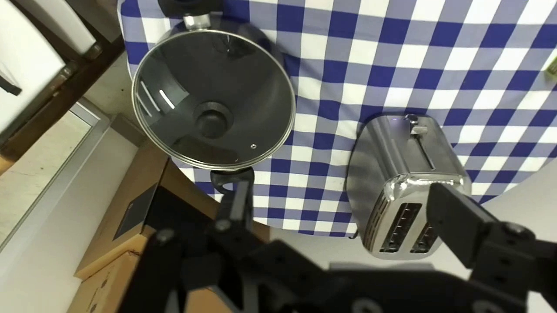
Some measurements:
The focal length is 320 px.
Looking through the camera, pixel x=266, y=151 is about 54 centimetres away.
Looking through the camera, pixel x=350, y=190 is about 69 centimetres away.
Looking through the camera, pixel x=412, y=181 is about 50 centimetres away.
Looking through the camera, pixel x=506, y=271 is about 9 centimetres away.
Looking through the camera, pixel x=64, y=187 is about 109 centimetres away.
